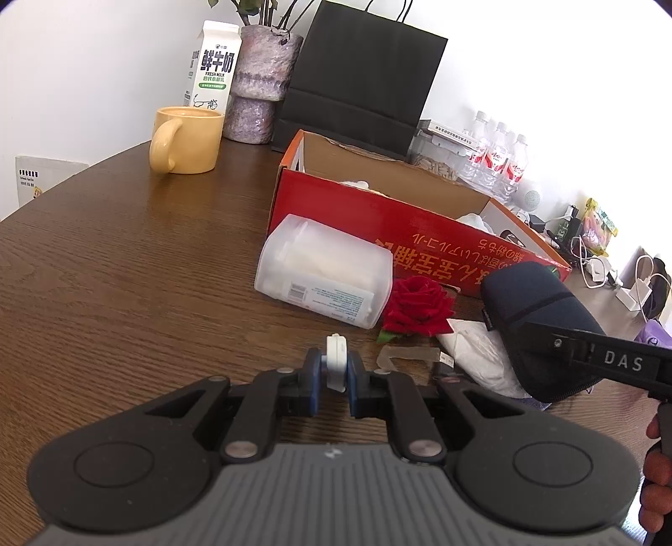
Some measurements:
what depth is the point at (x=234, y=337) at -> 17.2 centimeters
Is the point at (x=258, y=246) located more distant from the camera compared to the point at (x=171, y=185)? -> No
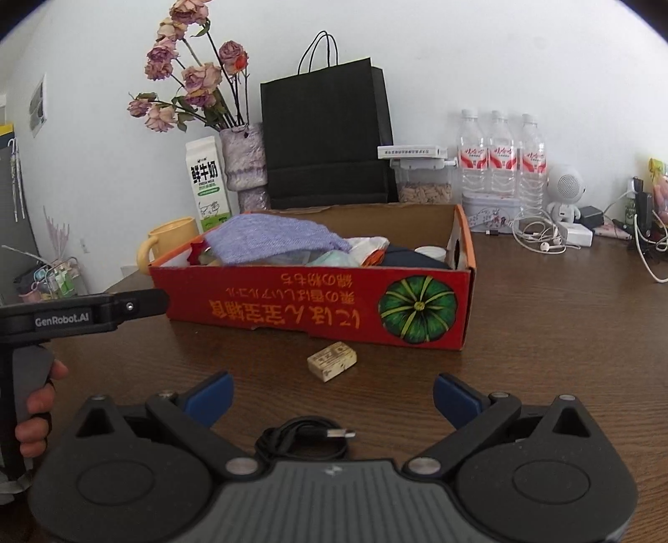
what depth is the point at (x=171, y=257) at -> 33.4 centimeters
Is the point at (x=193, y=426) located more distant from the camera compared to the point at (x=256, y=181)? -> No
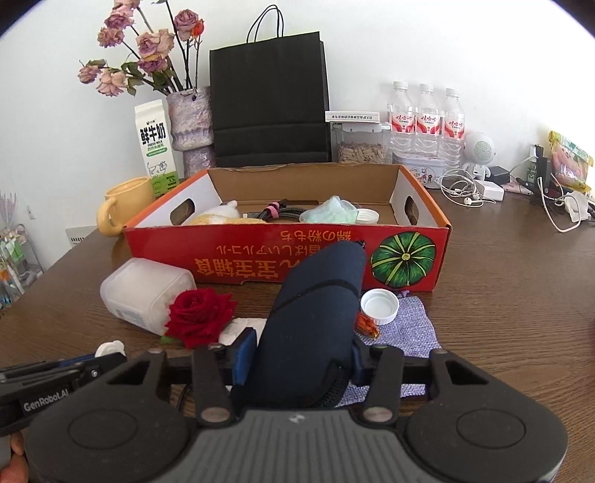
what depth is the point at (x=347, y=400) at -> 14.8 centimeters
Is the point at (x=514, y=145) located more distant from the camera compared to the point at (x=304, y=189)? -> Yes
